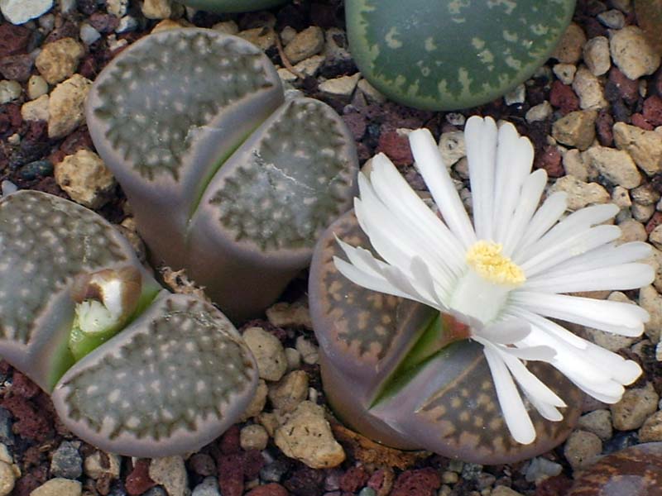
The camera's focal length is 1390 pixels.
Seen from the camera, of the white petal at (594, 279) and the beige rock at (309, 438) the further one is the beige rock.
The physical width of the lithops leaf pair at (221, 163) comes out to 2.8 cm.
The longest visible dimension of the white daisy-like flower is 3.0 cm.
